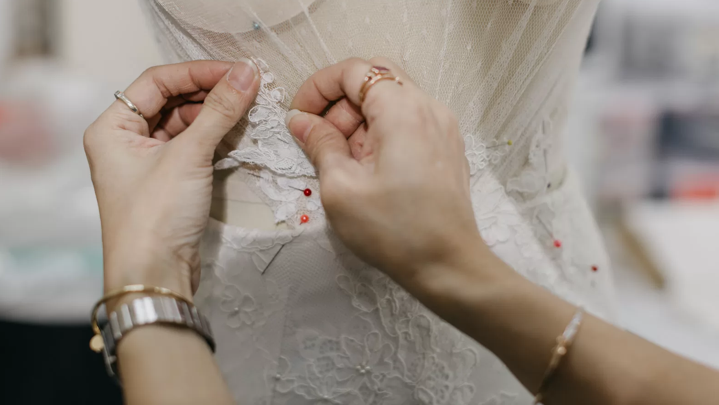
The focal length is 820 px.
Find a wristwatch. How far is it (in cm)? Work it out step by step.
Pixel: (148, 317)
Opposite edges: (90, 343), (197, 310)
Span in the image = sqrt((197 - 90)**2 + (343 - 310)**2) = 112 px
Physical span ~ 5.7 cm
Depth = focal length * physical span / span in the image = 820 * 5.7 / 112 = 41.7 cm
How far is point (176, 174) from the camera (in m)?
0.449
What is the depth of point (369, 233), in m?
0.398
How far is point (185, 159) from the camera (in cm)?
45.0
